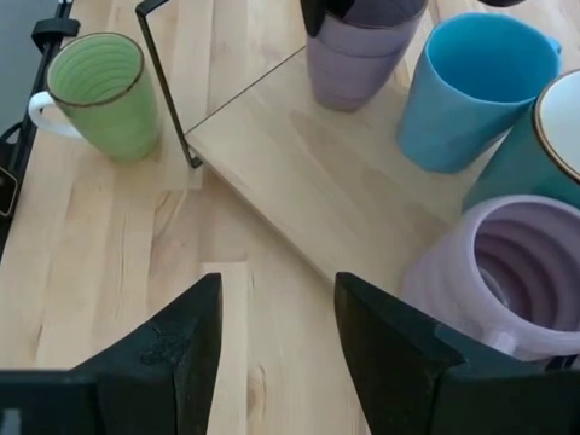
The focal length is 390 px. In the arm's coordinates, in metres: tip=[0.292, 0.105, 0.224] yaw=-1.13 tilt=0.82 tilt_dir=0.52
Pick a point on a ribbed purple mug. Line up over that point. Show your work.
Ribbed purple mug: at (521, 278)
Going straight down, the gripper lands at: (281, 371)
Gap right in the picture: about 0.163 m
Gap up in the picture: about 0.050 m
Picture right, in the arm's axes = (cos(yaw), sin(yaw)) = (cos(-1.13), sin(-1.13)) = (0.427, -0.904)
Picture up, in the arm's axes = (-sin(yaw), cos(yaw)) = (0.904, 0.427)
Move = gap right * picture right + gap up * picture up = 0.163 * (0.427, -0.904) + 0.050 * (0.904, 0.427) = (0.115, -0.126) m
Goal = tip + move = (0.292, 0.105) + (0.115, -0.126) = (0.407, -0.021) m
Distance to move = sqrt(0.115^2 + (-0.126)^2) = 0.171 m
Already lined up (within 0.02 m)? 0.171 >= 0.02, so no
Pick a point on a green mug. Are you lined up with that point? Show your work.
Green mug: at (119, 98)
Going straight down, the gripper lands at: (281, 371)
Gap right in the picture: about -0.129 m
Gap up in the picture: about 0.204 m
Picture right, in the arm's axes = (cos(yaw), sin(yaw)) = (cos(-1.13), sin(-1.13)) = (0.427, -0.904)
Picture up, in the arm's axes = (-sin(yaw), cos(yaw)) = (0.904, 0.427)
Move = gap right * picture right + gap up * picture up = -0.129 * (0.427, -0.904) + 0.204 * (0.904, 0.427) = (0.129, 0.204) m
Goal = tip + move = (0.292, 0.105) + (0.129, 0.204) = (0.421, 0.309) m
Distance to move = sqrt(0.129^2 + 0.204^2) = 0.241 m
Lined up (within 0.02 m)? 0.241 >= 0.02, so no
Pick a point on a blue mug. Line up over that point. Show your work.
Blue mug: at (488, 61)
Going straight down, the gripper lands at: (281, 371)
Gap right in the picture: about 0.174 m
Gap up in the picture: about 0.224 m
Picture right, in the arm's axes = (cos(yaw), sin(yaw)) = (cos(-1.13), sin(-1.13)) = (0.427, -0.904)
Picture up, in the arm's axes = (-sin(yaw), cos(yaw)) = (0.904, 0.427)
Move = gap right * picture right + gap up * picture up = 0.174 * (0.427, -0.904) + 0.224 * (0.904, 0.427) = (0.277, -0.062) m
Goal = tip + move = (0.292, 0.105) + (0.277, -0.062) = (0.569, 0.043) m
Distance to move = sqrt(0.277^2 + (-0.062)^2) = 0.284 m
Already lined up (within 0.02 m)? 0.284 >= 0.02, so no
